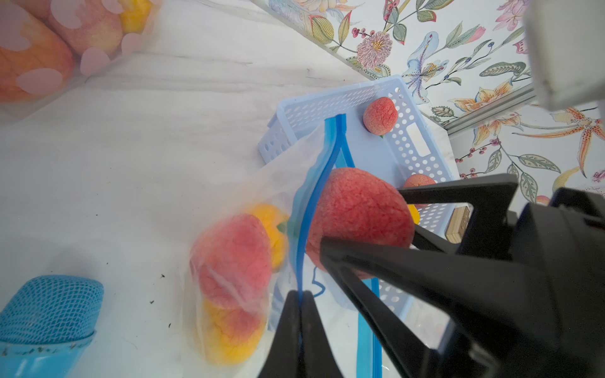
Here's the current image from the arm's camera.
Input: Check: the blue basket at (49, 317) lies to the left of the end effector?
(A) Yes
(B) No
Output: (A)
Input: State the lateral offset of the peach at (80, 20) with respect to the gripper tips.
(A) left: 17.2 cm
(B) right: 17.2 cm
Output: (A)
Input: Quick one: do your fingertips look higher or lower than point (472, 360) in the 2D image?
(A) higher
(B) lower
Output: (A)
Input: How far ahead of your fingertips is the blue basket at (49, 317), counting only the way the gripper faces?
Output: 1.5 cm
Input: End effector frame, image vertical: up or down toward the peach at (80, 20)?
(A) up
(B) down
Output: (A)
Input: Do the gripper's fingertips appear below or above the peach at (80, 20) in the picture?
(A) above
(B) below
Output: (B)
